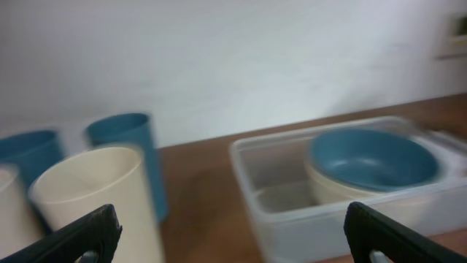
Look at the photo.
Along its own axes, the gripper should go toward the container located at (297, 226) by 67 mm right and 126 mm down.
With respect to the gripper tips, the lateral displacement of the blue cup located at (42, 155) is 226 mm left.
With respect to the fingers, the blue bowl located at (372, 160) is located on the right.
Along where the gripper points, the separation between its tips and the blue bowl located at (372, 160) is 273 mm.
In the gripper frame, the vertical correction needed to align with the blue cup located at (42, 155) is 75 mm down.
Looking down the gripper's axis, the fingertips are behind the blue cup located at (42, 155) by 165 mm.
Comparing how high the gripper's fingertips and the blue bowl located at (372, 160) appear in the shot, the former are lower.
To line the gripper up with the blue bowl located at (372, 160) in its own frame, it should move 238 mm right and 150 mm down.
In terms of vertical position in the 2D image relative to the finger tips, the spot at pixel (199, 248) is further down.
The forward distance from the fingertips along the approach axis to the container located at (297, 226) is 109 mm.
